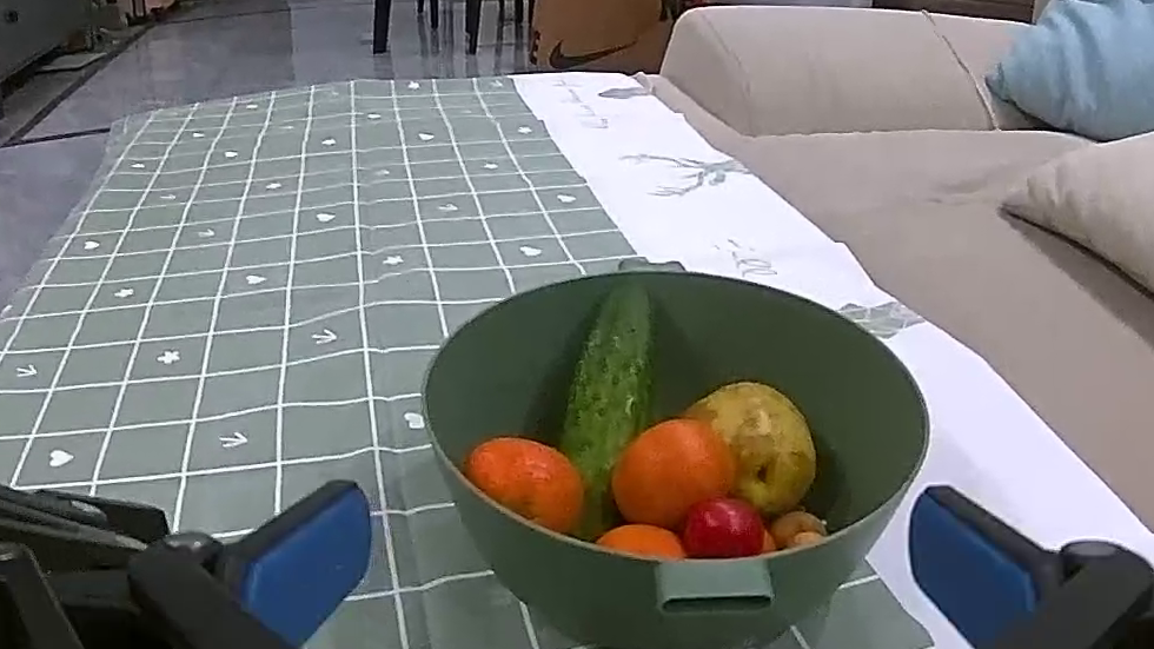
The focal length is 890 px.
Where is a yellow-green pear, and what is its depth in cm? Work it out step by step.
Pixel: (764, 444)
Endpoints: (726, 384), (800, 508)
Size in pixels = √((800 - 726)² + (508 - 384)²) = 144 px
Physical size ≈ 6.0 cm
Distance from the camera = focal length · physical size / size in pixels = 890 · 6.0 / 144 = 37.1 cm
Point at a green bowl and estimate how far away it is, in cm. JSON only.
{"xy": [528, 584], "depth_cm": 28.8}
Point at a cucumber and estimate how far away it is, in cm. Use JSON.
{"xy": [611, 390], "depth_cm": 36.6}
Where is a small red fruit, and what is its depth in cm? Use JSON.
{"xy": [725, 527], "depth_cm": 29.5}
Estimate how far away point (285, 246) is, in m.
0.617
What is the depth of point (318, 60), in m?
3.010
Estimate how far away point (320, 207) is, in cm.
68.0
